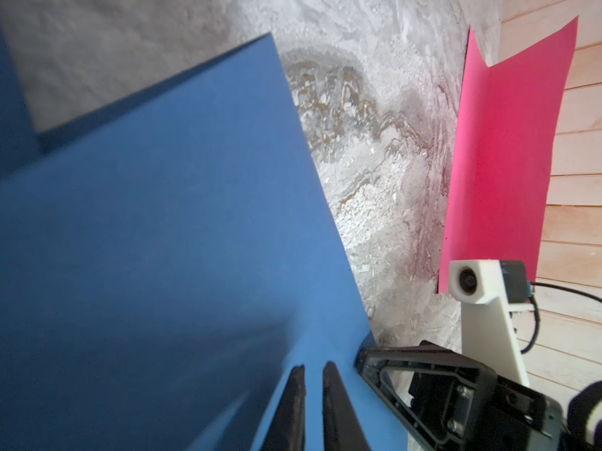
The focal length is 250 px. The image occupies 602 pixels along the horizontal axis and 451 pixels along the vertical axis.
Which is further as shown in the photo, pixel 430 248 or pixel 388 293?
pixel 430 248

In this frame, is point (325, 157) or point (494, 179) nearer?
point (325, 157)

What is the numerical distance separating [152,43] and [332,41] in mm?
86

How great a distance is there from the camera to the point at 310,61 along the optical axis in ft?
0.386

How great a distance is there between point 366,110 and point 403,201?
0.081 metres

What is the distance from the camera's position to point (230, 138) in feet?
0.299

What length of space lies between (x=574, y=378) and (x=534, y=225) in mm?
453

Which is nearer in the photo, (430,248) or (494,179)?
(430,248)

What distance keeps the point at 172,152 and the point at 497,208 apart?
356mm

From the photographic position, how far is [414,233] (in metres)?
0.225

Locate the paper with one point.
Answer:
(155, 234)

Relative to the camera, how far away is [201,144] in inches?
3.31

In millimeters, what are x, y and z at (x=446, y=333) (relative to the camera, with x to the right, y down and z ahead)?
(209, 145, 347)

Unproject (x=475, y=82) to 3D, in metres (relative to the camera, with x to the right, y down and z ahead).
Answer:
(0.217, -0.166, 0.300)

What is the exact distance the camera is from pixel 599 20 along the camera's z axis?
35.3cm

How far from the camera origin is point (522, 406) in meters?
0.148

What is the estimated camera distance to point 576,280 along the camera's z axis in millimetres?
439

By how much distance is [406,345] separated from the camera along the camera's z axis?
24.4cm
